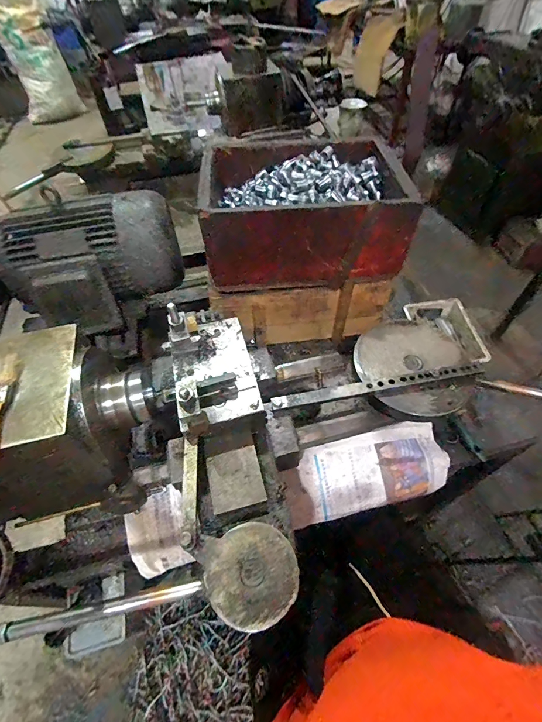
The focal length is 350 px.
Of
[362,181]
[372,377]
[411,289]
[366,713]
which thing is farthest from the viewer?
[411,289]

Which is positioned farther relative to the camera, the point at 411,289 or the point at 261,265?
the point at 411,289

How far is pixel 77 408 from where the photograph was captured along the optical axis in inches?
14.74

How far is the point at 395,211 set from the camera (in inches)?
21.15

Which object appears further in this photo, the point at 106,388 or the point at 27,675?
the point at 27,675

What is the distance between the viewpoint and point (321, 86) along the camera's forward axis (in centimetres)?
113.2

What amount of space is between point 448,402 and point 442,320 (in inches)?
12.69

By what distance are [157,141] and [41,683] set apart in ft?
5.378

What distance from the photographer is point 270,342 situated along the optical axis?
77.2cm

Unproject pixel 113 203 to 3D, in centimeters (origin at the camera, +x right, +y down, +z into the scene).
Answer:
(-28.3, -28.3, 62.4)

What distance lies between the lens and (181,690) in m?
0.946

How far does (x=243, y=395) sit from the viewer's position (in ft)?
1.570

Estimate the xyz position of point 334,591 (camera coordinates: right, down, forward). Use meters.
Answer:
(0.097, 0.353, 0.531)

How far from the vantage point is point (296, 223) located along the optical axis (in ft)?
1.839

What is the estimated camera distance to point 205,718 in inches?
35.78

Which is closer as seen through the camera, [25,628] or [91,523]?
[25,628]

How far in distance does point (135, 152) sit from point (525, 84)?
6.613 feet

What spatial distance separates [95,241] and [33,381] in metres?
0.312

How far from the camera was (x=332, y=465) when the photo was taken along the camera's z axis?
590 millimetres

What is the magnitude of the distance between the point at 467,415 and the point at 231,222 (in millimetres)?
554

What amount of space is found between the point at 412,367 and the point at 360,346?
8.9 centimetres

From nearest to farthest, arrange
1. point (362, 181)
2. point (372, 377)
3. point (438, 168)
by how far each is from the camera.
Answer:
1. point (372, 377)
2. point (362, 181)
3. point (438, 168)

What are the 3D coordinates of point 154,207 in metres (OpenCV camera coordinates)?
(-0.214, -0.281, 0.638)
